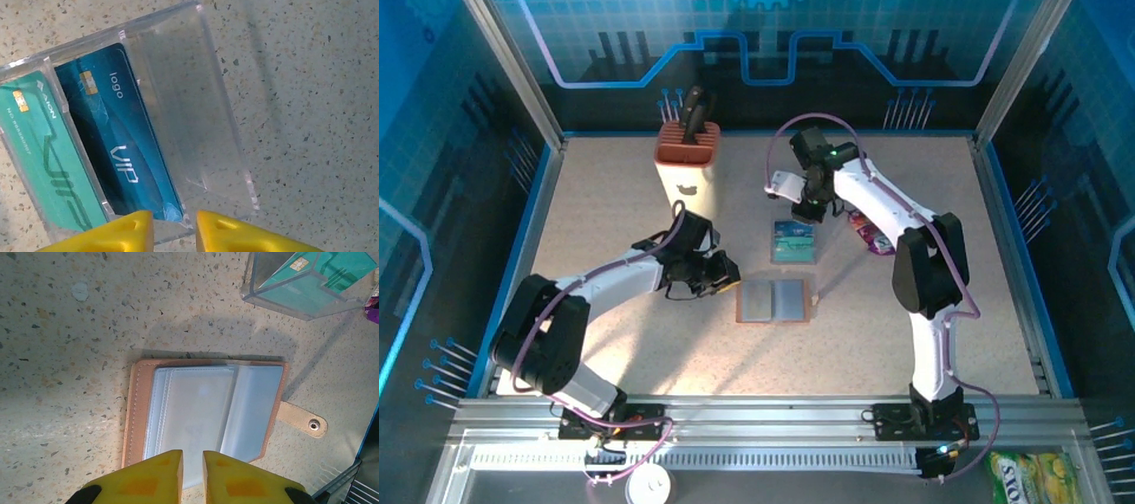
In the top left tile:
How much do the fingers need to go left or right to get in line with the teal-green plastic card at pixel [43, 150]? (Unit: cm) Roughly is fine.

Left 7 centimeters

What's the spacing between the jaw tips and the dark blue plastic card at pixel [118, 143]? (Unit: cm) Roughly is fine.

6 centimeters

